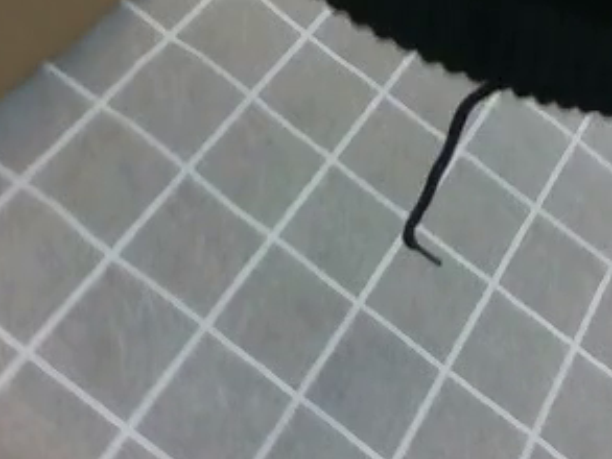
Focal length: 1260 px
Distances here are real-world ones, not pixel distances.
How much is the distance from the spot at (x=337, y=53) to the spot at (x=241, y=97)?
5.5 centimetres
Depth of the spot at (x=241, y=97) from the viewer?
48.6 centimetres
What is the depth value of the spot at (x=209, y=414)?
40.8 centimetres
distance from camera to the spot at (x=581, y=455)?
45.9 centimetres
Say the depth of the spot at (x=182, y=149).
46.1 centimetres
